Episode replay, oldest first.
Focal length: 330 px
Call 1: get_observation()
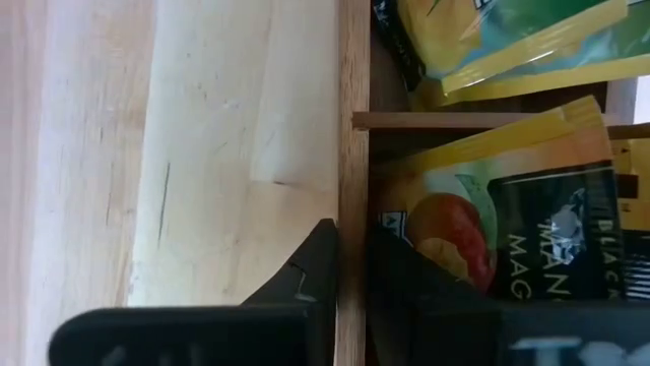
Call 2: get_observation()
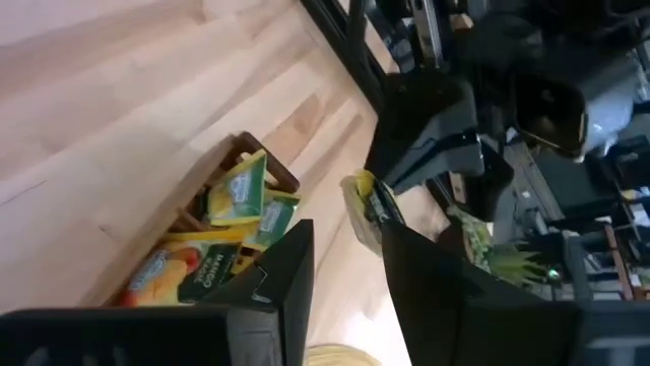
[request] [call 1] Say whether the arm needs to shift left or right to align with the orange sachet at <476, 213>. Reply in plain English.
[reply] Horizontally, the orange sachet at <476, 213> is offset from the gripper to the right.
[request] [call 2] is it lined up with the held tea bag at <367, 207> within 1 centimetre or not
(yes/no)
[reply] no
